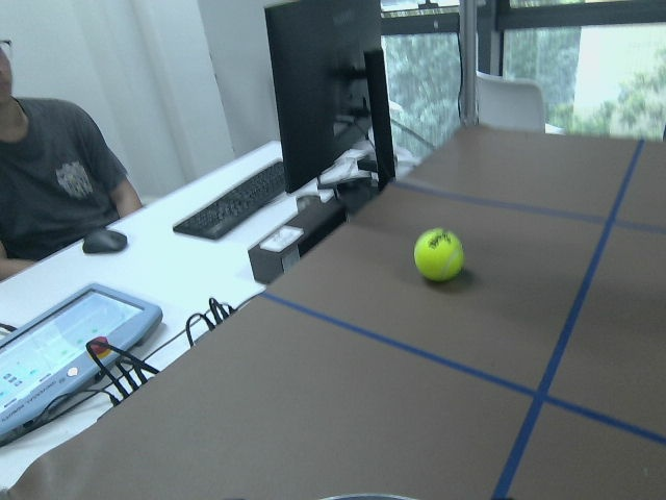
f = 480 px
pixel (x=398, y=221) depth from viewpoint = 0.843 meters.
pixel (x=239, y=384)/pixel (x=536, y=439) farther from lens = Pixel (x=239, y=384).
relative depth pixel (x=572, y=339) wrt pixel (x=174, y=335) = -0.255 meters.
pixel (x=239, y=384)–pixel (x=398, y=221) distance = 0.418 meters.
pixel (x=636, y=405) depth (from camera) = 0.466 meters.
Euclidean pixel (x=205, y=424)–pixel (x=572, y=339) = 0.420 meters.
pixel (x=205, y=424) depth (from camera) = 0.510 meters.
